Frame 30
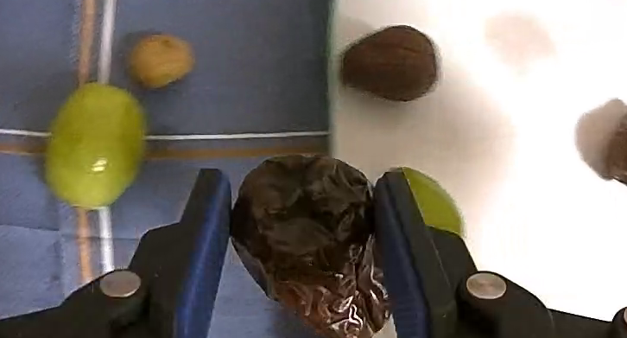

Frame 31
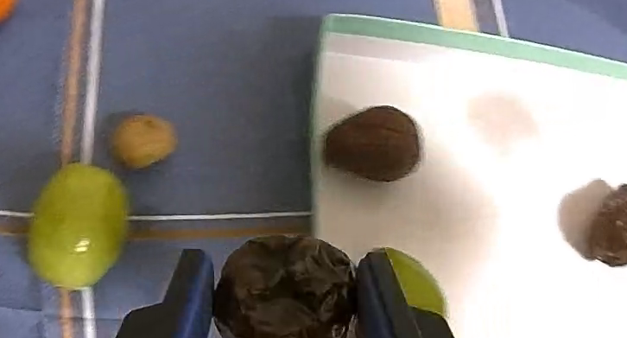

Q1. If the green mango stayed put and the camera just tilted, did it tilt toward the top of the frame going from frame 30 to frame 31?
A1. Yes

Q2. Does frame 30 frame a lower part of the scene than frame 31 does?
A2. Yes

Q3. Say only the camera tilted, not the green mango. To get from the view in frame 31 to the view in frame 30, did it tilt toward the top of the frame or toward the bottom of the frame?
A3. Toward the bottom of the frame

